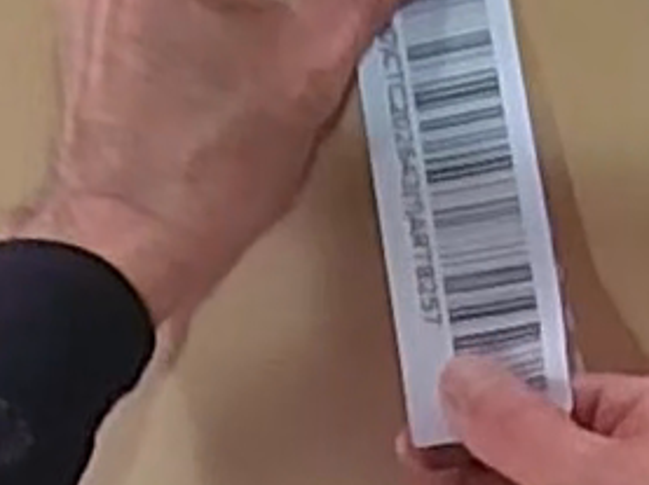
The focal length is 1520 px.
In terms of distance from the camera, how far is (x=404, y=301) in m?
0.411

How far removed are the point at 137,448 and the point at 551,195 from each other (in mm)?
143

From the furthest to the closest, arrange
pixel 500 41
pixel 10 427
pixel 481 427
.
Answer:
pixel 500 41, pixel 481 427, pixel 10 427

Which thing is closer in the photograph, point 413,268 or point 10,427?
point 10,427

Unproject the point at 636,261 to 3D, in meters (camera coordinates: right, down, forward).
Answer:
(0.087, 0.005, 0.417)

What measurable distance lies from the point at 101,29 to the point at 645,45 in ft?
0.483

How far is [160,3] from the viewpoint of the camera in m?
0.379

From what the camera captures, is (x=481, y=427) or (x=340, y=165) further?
(x=340, y=165)

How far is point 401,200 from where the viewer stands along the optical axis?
1.376ft

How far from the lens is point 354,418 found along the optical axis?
1.424 ft

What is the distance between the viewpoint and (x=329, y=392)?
17.16 inches

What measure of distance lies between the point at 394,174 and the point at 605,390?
8.6cm

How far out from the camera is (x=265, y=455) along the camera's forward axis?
17.31 inches

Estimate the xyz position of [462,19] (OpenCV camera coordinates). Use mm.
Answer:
(39, -62, 428)

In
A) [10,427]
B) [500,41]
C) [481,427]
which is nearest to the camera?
[10,427]

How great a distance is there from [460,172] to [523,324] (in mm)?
47

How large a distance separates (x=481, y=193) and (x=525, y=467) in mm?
87

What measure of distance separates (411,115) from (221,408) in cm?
10.1

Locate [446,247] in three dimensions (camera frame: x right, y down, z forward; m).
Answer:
(0.033, 0.001, 0.415)

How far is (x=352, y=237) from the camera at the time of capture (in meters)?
0.435

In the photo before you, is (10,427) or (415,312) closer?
(10,427)

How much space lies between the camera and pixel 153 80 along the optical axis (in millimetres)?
383

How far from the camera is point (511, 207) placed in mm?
414
